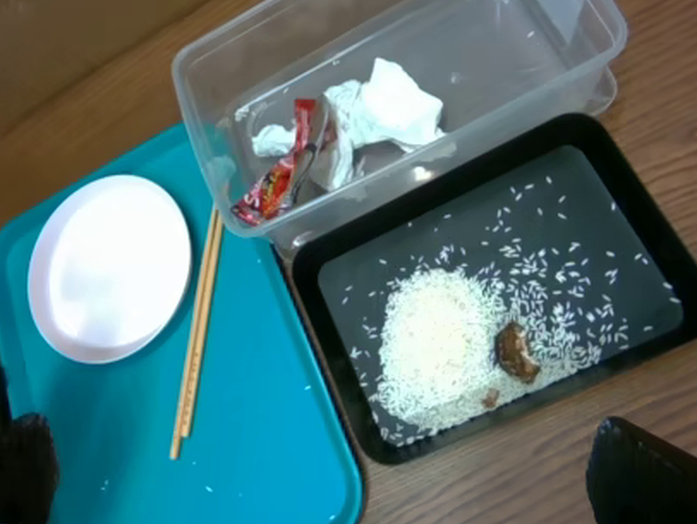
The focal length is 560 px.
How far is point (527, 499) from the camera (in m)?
0.409
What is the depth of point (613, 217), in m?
0.436
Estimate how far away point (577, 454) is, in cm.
40.6
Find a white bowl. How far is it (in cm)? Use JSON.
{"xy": [109, 275], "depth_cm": 56.0}
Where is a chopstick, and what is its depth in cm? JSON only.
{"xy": [193, 365], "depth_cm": 50.8}
